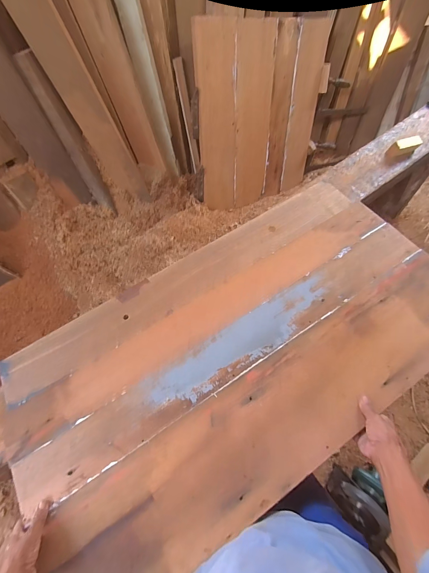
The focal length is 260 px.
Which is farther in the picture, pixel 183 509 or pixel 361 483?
pixel 361 483

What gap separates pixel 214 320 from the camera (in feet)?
2.353

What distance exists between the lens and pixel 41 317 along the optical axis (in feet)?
3.730

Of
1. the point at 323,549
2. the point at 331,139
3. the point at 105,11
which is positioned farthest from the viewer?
the point at 331,139

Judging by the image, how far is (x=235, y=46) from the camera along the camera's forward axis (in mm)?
943

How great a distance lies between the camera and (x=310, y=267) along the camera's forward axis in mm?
780

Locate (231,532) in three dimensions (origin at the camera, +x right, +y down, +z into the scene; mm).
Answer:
(34, 490, 519)

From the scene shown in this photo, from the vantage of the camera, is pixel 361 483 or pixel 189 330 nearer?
pixel 189 330

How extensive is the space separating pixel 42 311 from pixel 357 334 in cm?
121.2

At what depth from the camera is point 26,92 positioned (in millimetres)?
844

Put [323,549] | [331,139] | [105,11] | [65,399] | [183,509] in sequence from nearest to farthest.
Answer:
[323,549], [183,509], [65,399], [105,11], [331,139]

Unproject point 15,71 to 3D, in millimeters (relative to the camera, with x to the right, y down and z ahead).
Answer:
(-613, -662, 803)

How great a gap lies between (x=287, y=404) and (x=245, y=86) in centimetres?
115.5

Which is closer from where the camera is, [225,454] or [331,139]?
[225,454]

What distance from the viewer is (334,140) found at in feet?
5.046

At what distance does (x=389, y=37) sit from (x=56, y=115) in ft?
4.885

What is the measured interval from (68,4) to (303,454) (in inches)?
54.49

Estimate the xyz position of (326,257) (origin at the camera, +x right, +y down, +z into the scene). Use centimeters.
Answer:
(34.1, -8.9, 79.3)

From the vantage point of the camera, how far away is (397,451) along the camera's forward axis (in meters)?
0.504

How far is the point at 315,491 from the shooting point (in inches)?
25.67

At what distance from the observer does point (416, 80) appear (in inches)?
53.75

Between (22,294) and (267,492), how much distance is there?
3.706 feet

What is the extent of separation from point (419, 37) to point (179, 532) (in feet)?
6.731
